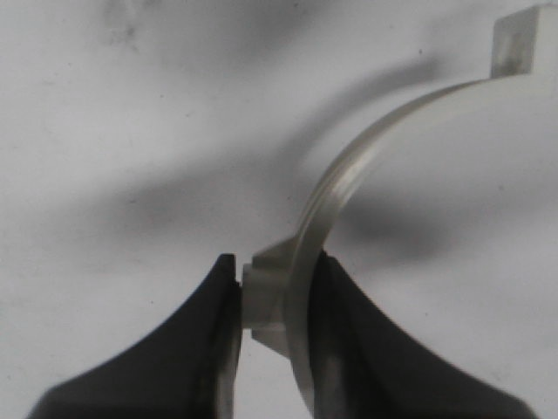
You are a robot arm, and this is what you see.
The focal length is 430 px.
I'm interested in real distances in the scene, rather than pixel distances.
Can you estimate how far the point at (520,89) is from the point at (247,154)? 3.4 inches
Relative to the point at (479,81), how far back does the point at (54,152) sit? 1.5 inches
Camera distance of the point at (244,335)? 7.0 inches
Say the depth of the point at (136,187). 6.2 inches
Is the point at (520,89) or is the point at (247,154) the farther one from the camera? the point at (247,154)
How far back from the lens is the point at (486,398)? 2.5 inches
